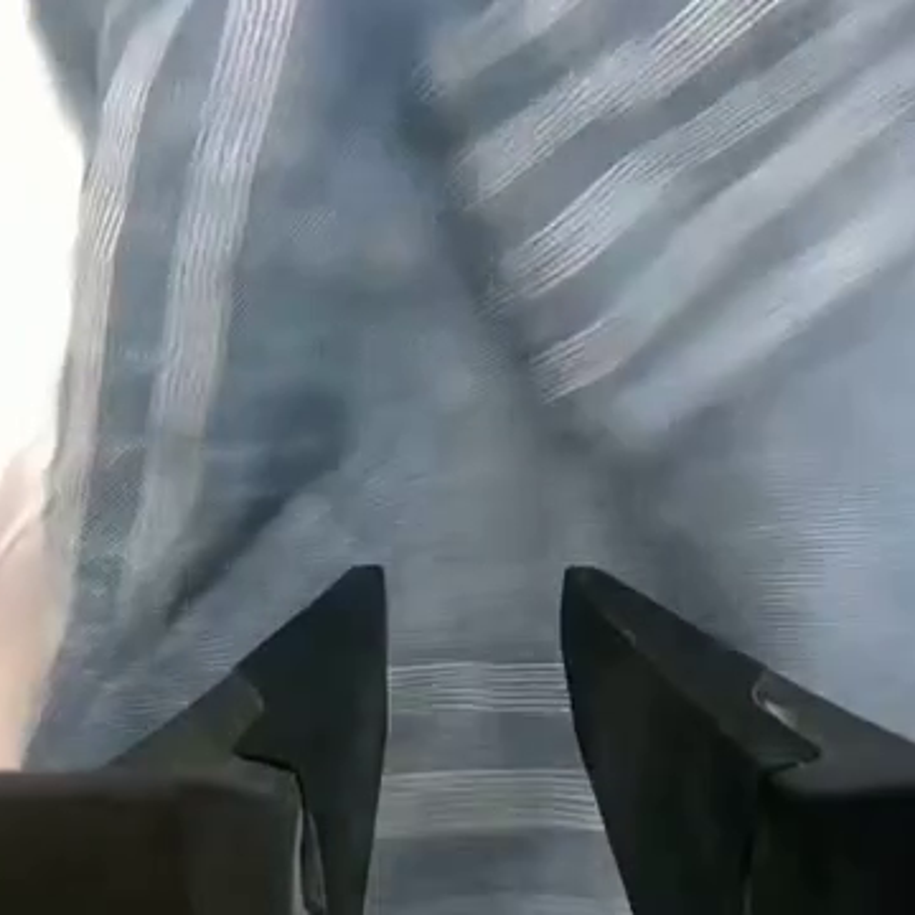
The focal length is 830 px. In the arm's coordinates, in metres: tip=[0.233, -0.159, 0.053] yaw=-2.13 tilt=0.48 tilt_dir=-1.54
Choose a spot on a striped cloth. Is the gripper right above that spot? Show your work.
Striped cloth: at (474, 725)
Where the gripper would land: (331, 538)
Offset right in the picture ≈ 0.025 m
Offset up in the picture ≈ -0.038 m
Picture right, in the arm's axes = (cos(yaw), sin(yaw)) = (cos(-2.13), sin(-2.13)) = (-0.531, -0.848)
Picture up, in the arm's axes = (-sin(yaw), cos(yaw)) = (0.848, -0.531)
Move = offset right × picture right + offset up × picture up = 0.025 × (-0.531, -0.848) + (-0.038) × (0.848, -0.531) = (-0.045, -0.001) m
Goal = tip + move = (0.233, -0.159) + (-0.045, -0.001) = (0.188, -0.160) m
Length of the move = √((-0.045)² + (-0.001)²) = 0.045 m
Lined up (within 0.02 m)? 0.045 ≥ 0.02, so no
